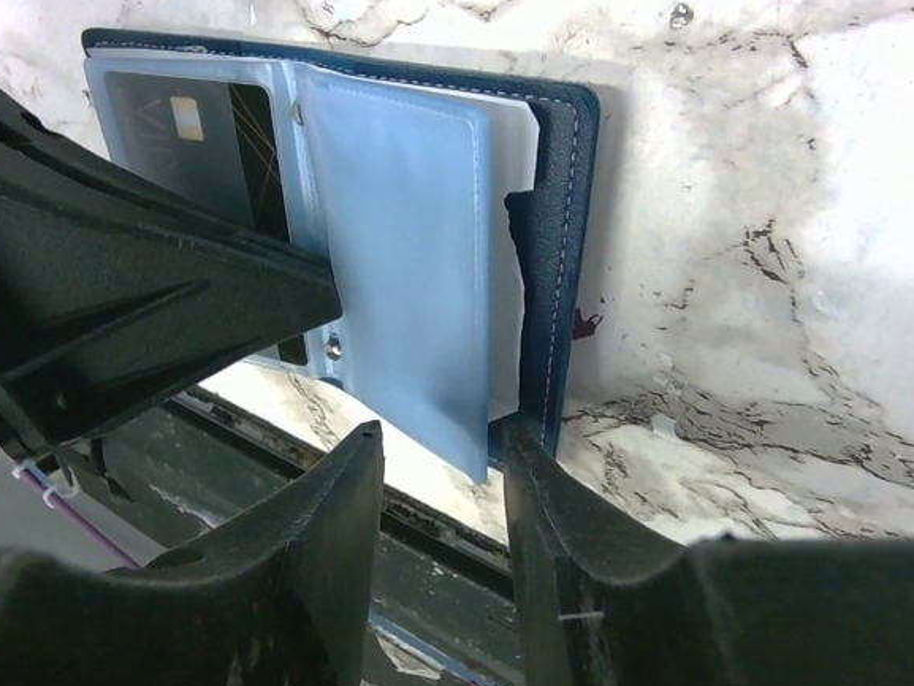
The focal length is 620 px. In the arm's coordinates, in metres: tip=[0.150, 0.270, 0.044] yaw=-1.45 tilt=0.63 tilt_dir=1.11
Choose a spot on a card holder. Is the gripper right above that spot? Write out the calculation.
Card holder: at (564, 209)
Going straight down, the gripper lands at: (460, 419)
Error right in the picture ≈ 0.019 m
Error up in the picture ≈ 0.052 m
Picture right, in the arm's axes = (cos(yaw), sin(yaw)) = (cos(-1.45), sin(-1.45)) = (0.121, -0.993)
Picture up, in the arm's axes = (-sin(yaw), cos(yaw)) = (0.993, 0.121)
Move = error right * picture right + error up * picture up = 0.019 * (0.121, -0.993) + 0.052 * (0.993, 0.121) = (0.054, -0.013) m
Target = tip + move = (0.150, 0.270) + (0.054, -0.013) = (0.204, 0.257) m
Distance to move = sqrt(0.054^2 + (-0.013)^2) = 0.056 m
Lined up (within 0.02 m)? 0.056 >= 0.02, so no
